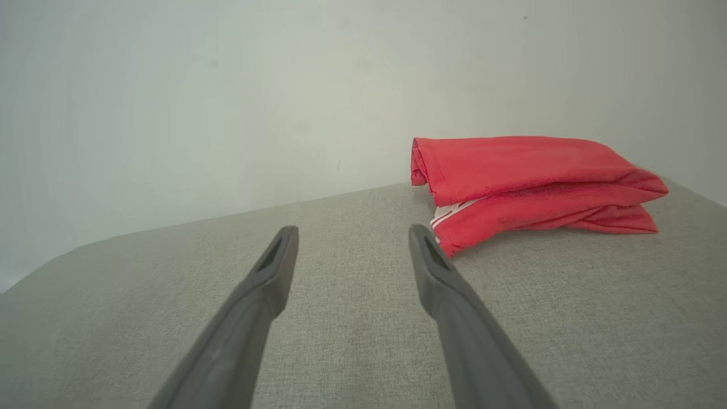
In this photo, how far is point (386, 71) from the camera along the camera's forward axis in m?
0.492

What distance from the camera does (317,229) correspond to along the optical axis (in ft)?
1.129

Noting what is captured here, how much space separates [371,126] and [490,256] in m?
0.381

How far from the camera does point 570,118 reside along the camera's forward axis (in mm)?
507

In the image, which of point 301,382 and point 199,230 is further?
point 199,230

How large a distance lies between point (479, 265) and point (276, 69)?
0.487 meters

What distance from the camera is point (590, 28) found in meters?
0.432

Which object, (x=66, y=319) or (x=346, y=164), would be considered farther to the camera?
(x=346, y=164)

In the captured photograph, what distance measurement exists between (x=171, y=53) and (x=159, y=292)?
1.510 ft

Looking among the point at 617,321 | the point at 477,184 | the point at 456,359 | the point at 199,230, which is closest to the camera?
the point at 456,359

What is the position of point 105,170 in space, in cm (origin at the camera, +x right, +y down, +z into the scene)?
(-58.0, -12.7, 60.6)

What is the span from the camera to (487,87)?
0.494 m

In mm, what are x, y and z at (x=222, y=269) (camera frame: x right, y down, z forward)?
(-156, 48, 307)

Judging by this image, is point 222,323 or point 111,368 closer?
point 222,323

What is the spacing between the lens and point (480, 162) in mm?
297

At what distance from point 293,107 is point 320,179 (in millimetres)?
148

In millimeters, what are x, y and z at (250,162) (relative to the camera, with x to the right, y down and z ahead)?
(-238, -135, 584)

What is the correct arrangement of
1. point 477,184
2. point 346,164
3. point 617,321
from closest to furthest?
point 617,321 → point 477,184 → point 346,164

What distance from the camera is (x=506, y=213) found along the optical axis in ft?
0.771

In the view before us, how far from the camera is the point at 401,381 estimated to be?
170 mm

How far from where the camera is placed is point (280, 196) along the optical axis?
61.6 centimetres

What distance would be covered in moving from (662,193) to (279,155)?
566 mm

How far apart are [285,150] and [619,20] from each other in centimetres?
62.0
